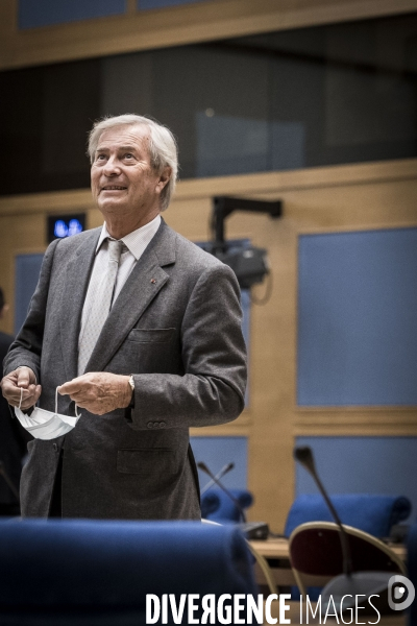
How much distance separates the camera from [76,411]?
13.7ft

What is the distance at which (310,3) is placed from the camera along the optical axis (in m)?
13.8

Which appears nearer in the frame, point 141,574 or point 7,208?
point 141,574

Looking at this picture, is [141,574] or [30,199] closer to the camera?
[141,574]

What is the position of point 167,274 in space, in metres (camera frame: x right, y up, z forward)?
(-0.09, 0.09, 4.36)

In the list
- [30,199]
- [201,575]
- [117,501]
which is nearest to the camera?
[201,575]

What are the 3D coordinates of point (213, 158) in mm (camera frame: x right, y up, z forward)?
(35, 1153, 14297)

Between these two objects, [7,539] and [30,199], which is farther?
[30,199]

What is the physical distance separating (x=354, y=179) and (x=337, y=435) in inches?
69.3

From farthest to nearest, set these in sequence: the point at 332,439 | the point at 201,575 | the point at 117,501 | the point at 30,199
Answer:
the point at 30,199, the point at 332,439, the point at 117,501, the point at 201,575

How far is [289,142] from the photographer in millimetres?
13812

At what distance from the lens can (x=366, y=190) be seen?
13.2m

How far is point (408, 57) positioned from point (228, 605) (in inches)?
438

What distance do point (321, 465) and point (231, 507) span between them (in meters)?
2.83

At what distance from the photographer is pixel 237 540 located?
7.18 feet

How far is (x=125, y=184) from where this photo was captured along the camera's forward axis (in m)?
4.46

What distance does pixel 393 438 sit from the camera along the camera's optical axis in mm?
12742

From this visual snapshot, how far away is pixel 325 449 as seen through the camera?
516 inches

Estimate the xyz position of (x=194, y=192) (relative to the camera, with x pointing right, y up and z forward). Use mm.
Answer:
(-105, 899, 14328)

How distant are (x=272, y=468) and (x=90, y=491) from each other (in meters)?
9.36

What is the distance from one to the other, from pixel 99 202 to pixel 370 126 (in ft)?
29.1

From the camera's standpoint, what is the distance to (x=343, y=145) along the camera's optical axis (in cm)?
1339

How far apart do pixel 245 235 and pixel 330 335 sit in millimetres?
1165
